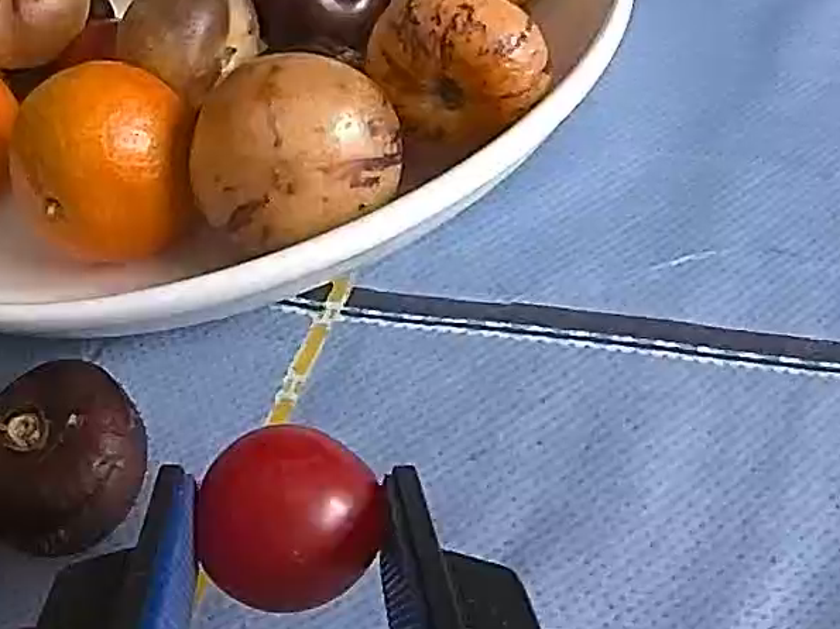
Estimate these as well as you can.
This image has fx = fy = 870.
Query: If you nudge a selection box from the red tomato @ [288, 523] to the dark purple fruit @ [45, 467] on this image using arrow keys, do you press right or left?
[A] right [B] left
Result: B
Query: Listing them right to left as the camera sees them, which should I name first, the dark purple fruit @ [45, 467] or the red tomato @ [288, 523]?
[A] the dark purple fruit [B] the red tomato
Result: B
